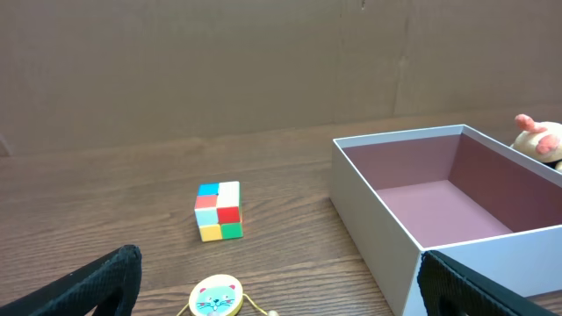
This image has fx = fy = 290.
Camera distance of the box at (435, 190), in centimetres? Approx. 41.1 centimetres.
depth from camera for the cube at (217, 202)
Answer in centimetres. Approx. 32.2 centimetres.
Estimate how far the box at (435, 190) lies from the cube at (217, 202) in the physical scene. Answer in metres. Approx. 0.309 metres.
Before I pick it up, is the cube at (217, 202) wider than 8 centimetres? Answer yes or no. No.
